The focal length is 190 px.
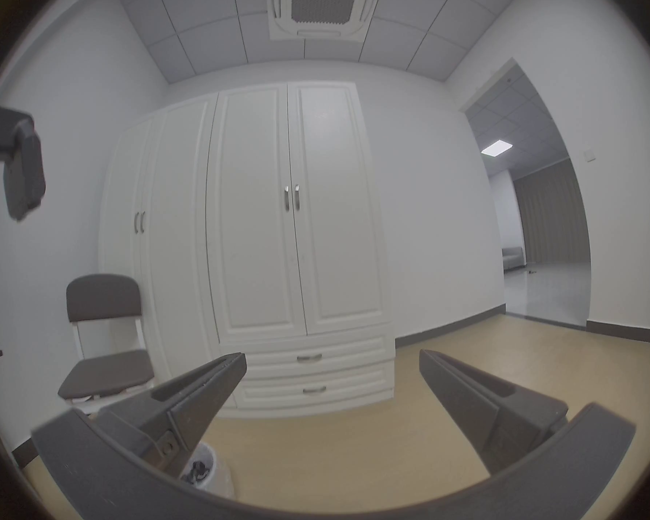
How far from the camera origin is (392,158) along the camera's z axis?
1.453 m

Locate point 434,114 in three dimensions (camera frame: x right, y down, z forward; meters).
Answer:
(1.181, -1.582, 1.553)

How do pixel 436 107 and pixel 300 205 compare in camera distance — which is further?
pixel 436 107

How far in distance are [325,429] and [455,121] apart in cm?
297.0

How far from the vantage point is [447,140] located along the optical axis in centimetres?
154.7

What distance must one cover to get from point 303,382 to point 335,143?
1143 mm

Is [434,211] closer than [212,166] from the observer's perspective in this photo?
No

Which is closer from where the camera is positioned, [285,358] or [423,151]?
[285,358]

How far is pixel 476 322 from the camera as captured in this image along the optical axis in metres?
1.511

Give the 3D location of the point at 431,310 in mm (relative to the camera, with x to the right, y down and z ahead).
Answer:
(904, 426, 1448)

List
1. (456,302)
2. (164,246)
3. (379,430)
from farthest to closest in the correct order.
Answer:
(456,302)
(164,246)
(379,430)

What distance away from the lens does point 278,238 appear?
2.591 feet

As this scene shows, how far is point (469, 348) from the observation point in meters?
1.111

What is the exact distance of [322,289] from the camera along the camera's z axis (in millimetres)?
803

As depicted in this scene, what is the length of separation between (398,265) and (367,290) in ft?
2.374

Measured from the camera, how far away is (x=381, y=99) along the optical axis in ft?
4.855

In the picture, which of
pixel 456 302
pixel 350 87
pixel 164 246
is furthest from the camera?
pixel 456 302

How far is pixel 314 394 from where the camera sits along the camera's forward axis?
0.779 m

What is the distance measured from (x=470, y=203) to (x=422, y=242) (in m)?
0.761

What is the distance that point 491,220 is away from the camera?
5.162 ft

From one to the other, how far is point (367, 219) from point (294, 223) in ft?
1.060

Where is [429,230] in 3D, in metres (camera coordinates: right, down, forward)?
(0.886, -0.255, 1.466)

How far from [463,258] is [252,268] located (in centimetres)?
174.5
